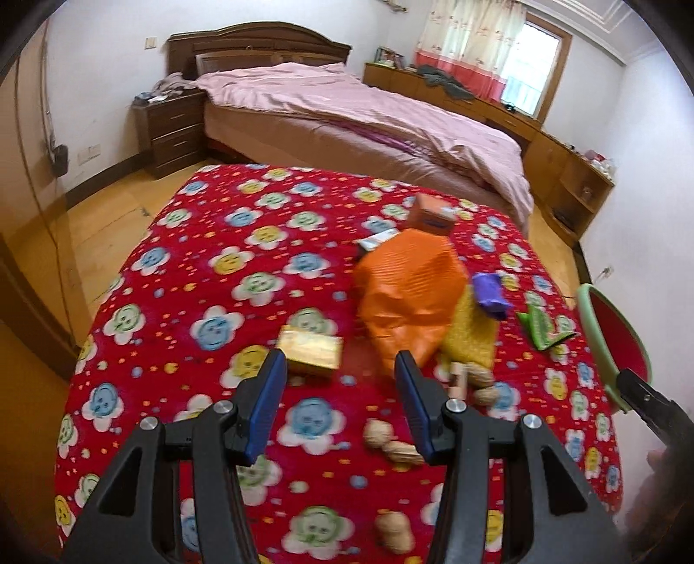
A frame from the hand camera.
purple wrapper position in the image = (490, 293)
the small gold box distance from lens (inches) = 6.9
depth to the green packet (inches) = 9.6
